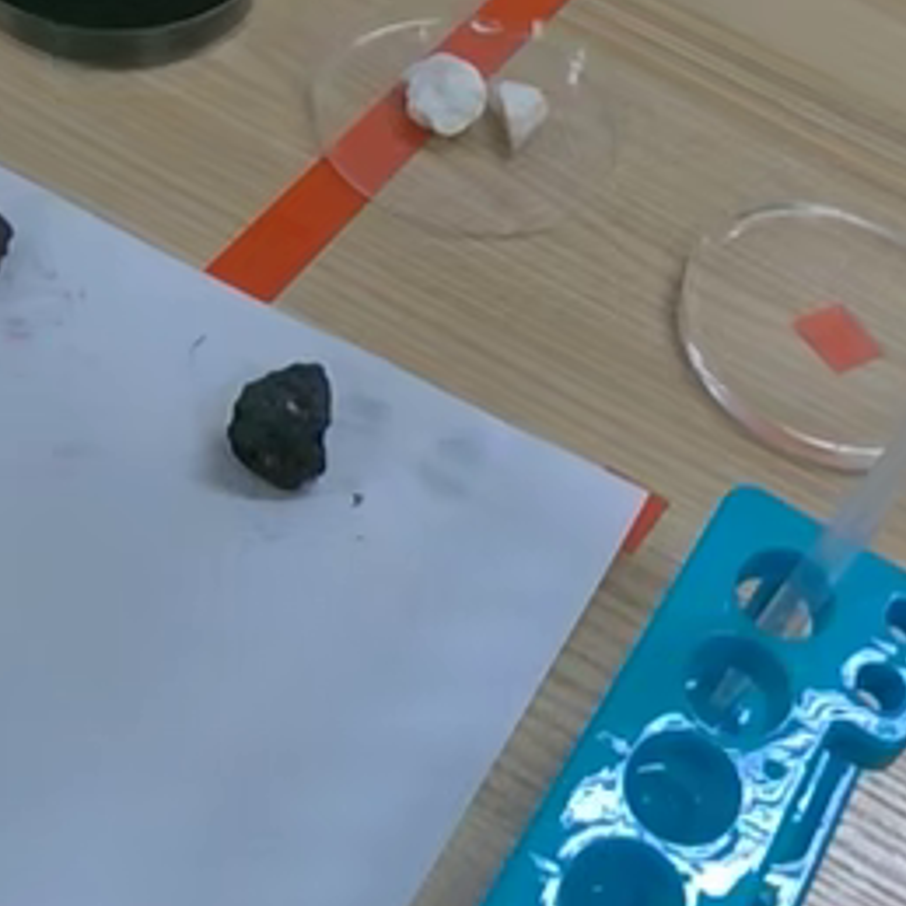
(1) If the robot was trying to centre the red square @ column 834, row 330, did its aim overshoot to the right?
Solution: No.
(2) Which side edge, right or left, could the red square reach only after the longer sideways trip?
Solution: Left.
